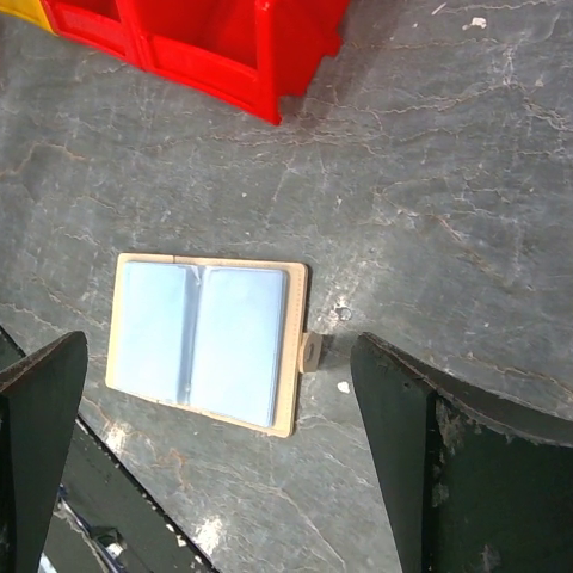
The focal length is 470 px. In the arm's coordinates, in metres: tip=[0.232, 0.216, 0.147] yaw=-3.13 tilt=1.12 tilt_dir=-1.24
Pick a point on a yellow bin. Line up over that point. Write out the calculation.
Yellow bin: at (38, 18)
Where the gripper would land: (350, 345)
Offset right in the picture ~ -0.240 m
Offset up in the picture ~ 0.278 m
Picture right, in the arm's axes = (cos(yaw), sin(yaw)) = (cos(-3.13), sin(-3.13)) = (-1.000, -0.012)
Picture up, in the arm's axes = (-sin(yaw), cos(yaw)) = (0.012, -1.000)
Move = offset right * picture right + offset up * picture up = -0.240 * (-1.000, -0.012) + 0.278 * (0.012, -1.000) = (0.243, -0.275) m
Goal = tip + move = (0.232, 0.216) + (0.243, -0.275) = (0.475, -0.059) m
Distance to move = sqrt(0.243**2 + (-0.275)**2) = 0.367 m
Already lined up (within 0.02 m)? 0.367 >= 0.02, so no
